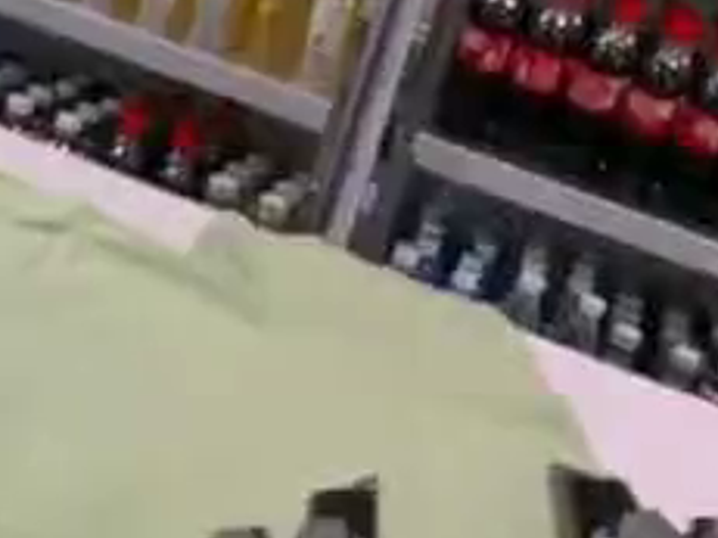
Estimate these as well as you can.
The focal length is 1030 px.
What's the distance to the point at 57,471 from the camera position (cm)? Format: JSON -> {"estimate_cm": 33.7}
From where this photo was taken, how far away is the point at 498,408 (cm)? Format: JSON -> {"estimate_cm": 46.6}
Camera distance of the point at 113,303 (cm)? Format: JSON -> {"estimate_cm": 45.3}
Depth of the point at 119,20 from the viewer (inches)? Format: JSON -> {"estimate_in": 52.3}
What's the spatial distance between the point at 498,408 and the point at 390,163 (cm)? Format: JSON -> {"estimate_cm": 81.4}
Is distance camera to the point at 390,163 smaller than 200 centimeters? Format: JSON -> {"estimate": true}
